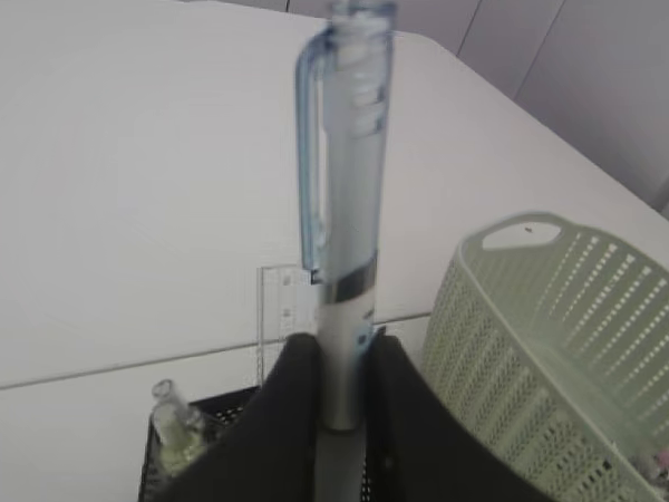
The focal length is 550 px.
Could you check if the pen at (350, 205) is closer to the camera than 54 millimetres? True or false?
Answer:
false
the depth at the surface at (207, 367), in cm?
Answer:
~29.5 centimetres
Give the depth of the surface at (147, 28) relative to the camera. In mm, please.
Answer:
~629 millimetres
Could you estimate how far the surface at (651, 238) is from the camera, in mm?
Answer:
~581 millimetres
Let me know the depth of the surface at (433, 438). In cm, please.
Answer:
~8.0 centimetres
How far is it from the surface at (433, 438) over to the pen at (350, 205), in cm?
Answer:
~3.8 centimetres
